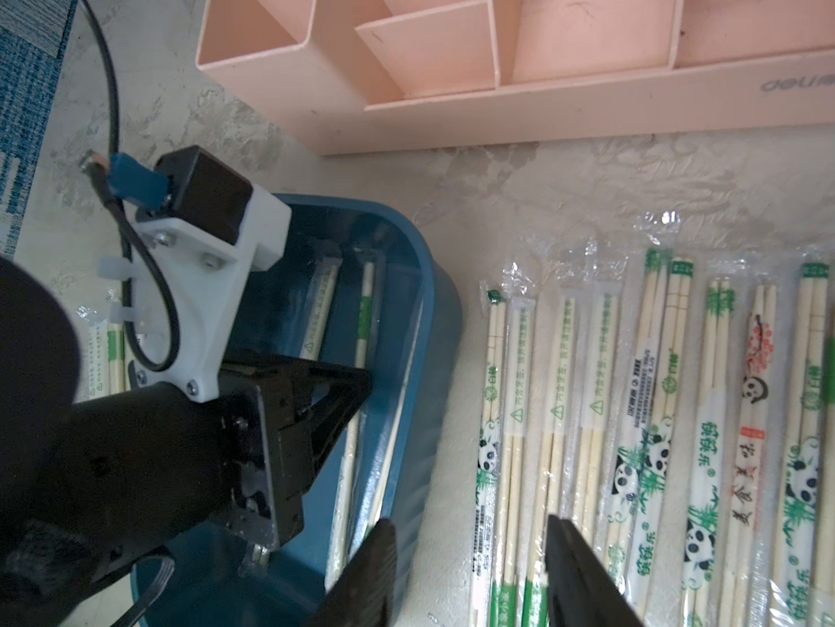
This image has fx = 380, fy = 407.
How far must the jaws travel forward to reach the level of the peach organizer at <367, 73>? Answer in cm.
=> Approximately 19.6 centimetres.
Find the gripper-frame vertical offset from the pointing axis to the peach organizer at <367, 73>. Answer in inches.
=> It's 4.5 inches up in the gripper's frame.
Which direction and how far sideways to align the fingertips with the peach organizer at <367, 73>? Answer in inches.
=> Roughly 2.4 inches to the left.
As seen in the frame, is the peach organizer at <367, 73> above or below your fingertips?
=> In the frame, the peach organizer at <367, 73> is above the fingertips.
